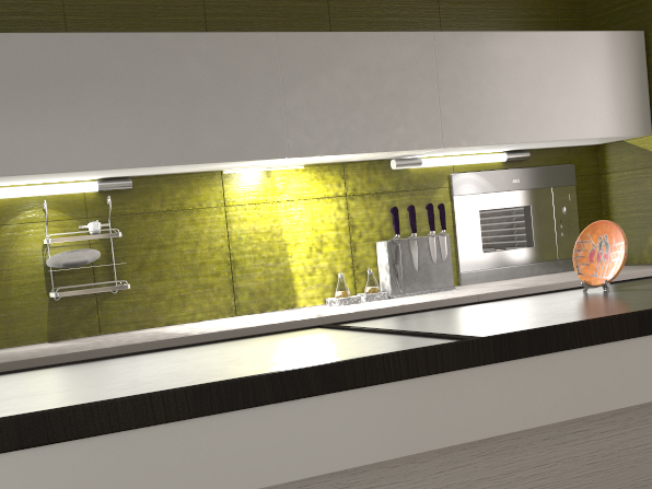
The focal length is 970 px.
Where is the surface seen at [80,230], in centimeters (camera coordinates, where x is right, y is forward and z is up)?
(-85, 334, 5)

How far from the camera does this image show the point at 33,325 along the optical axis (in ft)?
10.7

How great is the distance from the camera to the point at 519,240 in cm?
423

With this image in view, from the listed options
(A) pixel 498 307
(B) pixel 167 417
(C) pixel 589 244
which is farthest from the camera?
(C) pixel 589 244

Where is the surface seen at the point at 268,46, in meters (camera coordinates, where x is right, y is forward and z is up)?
(-0.20, 3.34, 0.67)

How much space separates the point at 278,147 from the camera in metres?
3.34

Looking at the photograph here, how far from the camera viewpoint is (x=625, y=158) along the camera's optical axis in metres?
4.33

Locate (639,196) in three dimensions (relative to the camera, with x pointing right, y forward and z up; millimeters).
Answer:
(1346, 4277, 204)

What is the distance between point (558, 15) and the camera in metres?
4.39

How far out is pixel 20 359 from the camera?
9.18 ft

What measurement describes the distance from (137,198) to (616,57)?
205 centimetres

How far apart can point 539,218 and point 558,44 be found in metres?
0.76

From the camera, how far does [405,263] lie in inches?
149

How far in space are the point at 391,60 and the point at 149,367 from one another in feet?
6.39

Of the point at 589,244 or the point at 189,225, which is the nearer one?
the point at 589,244

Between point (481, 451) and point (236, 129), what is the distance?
155cm

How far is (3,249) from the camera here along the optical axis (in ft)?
10.5

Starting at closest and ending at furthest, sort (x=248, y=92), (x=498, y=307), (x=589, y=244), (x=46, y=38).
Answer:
1. (x=498, y=307)
2. (x=589, y=244)
3. (x=46, y=38)
4. (x=248, y=92)

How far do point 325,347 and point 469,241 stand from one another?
2194 mm

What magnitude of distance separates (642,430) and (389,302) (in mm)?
1350

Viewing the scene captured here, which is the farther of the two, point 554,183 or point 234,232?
point 554,183

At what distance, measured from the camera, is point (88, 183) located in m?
3.33

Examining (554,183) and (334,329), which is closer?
(334,329)
